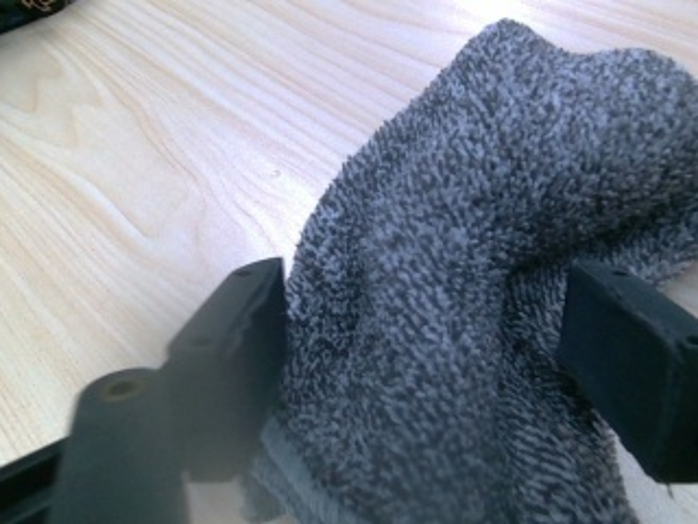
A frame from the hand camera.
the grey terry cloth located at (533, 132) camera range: 10 cm
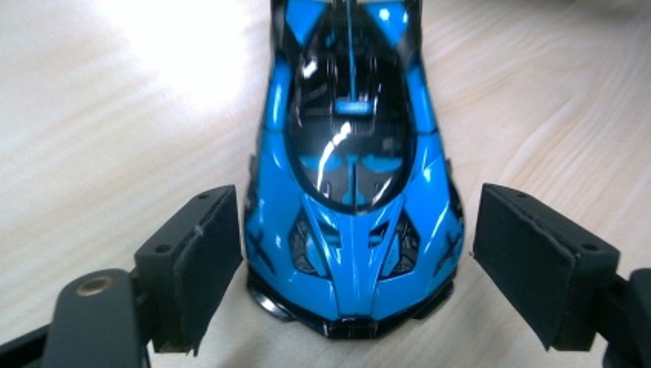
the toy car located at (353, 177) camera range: 9 cm
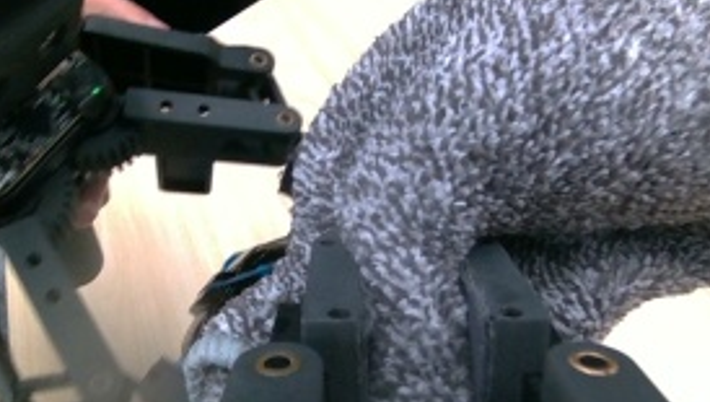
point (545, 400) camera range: 7 cm
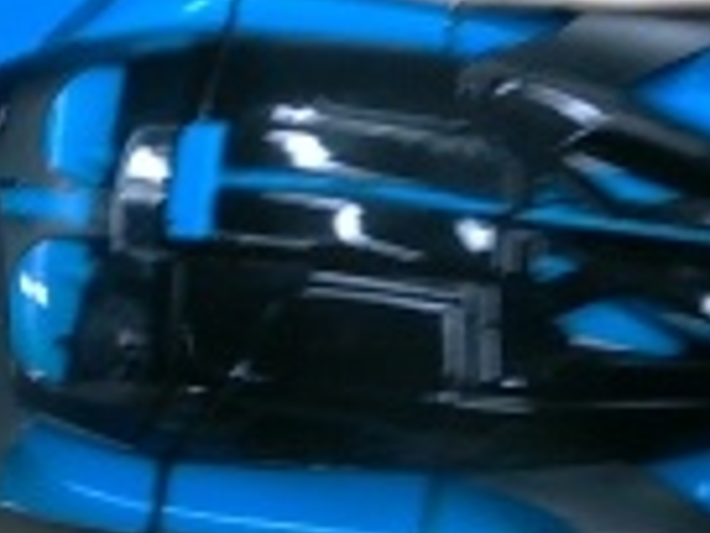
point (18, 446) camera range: 10 cm
